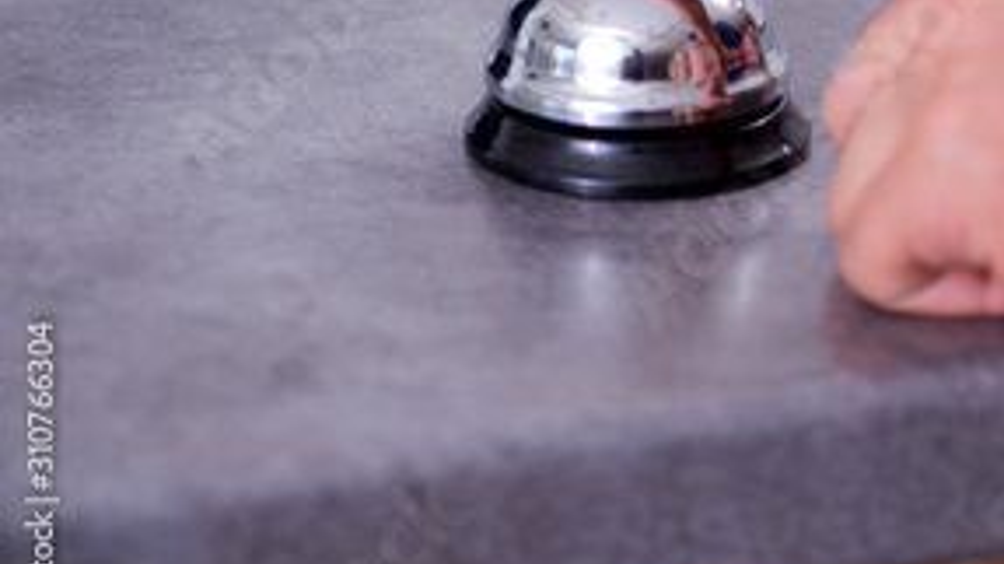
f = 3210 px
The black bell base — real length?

83 mm.

